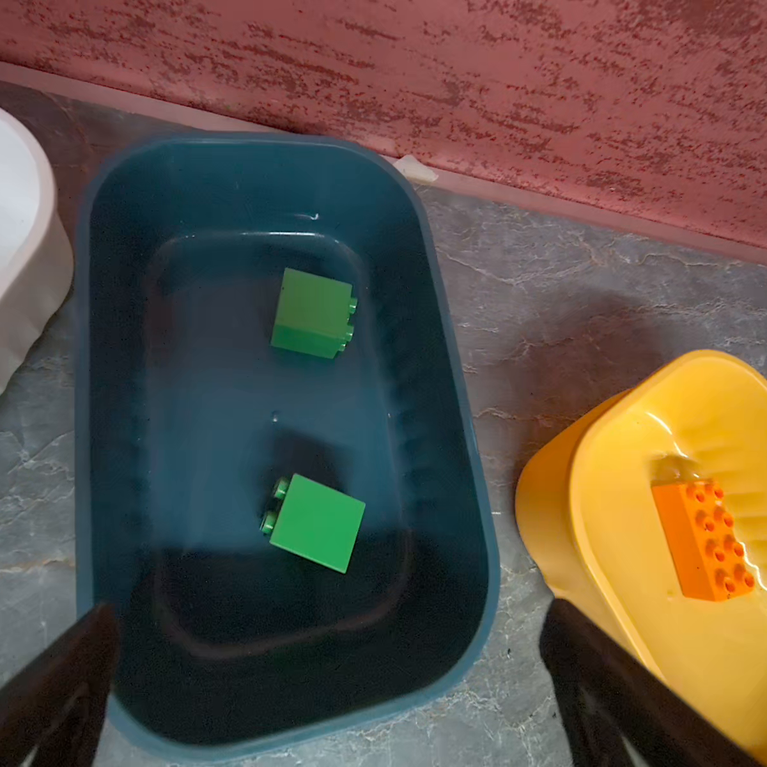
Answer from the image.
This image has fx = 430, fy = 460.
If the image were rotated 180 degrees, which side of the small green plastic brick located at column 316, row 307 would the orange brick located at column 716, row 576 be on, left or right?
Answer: left
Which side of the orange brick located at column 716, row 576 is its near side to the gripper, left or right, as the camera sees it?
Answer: left
